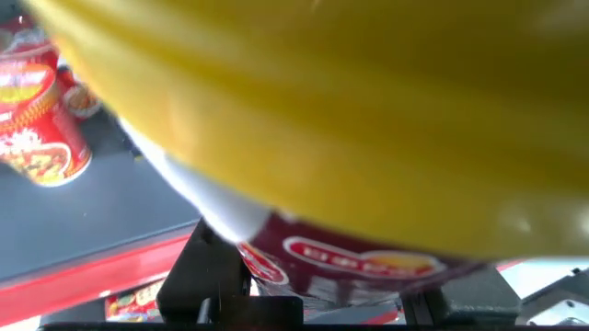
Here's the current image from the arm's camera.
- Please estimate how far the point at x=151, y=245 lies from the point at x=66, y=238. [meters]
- 0.083 m
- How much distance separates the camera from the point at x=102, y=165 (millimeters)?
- 347 mm
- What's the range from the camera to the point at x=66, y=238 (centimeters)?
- 29.2 cm
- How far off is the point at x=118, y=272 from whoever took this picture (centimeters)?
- 29.1 cm
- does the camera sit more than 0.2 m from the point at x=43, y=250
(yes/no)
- Yes
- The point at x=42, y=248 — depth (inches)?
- 11.2 in
